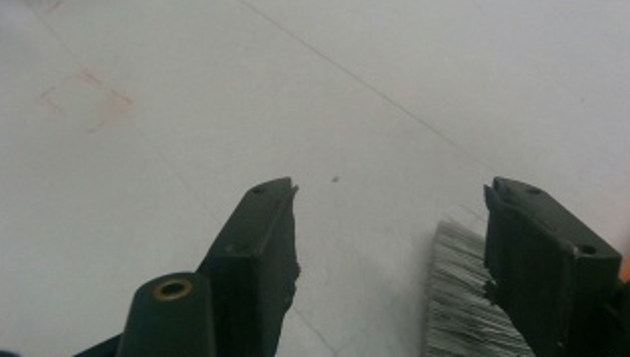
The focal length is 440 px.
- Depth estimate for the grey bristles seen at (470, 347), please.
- 128 mm.
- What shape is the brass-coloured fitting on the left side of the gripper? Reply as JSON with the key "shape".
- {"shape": "ring"}
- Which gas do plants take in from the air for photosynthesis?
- Plants take in carbon dioxide.
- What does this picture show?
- A gripper's two dark jaws are held over a pale, faintly marked surface, with a patch of grey bristles partly behind the right jaw.
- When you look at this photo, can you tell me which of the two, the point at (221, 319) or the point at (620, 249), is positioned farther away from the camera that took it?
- The point at (620, 249).
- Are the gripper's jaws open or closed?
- The jaws are open.
